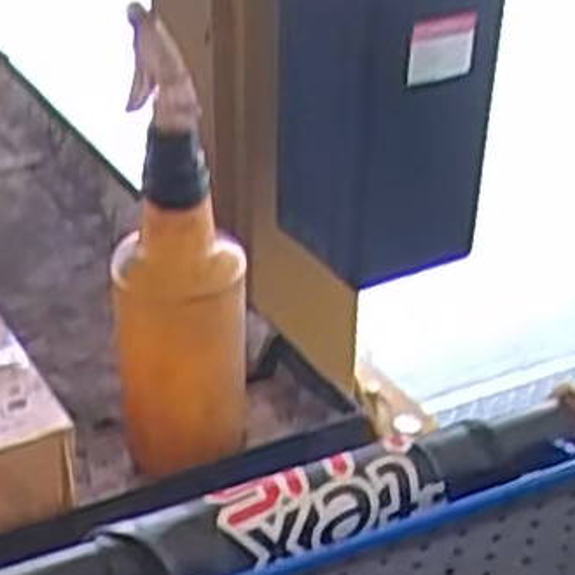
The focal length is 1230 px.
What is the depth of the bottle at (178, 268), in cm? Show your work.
Endpoints: (151, 11), (151, 479)
True span ~ 30.3 cm
Span in pixels = 479 - 11 = 468 px
Depth = focal length * true span / span in pixels = 1230 * 30.3 / 468 = 79.6 cm
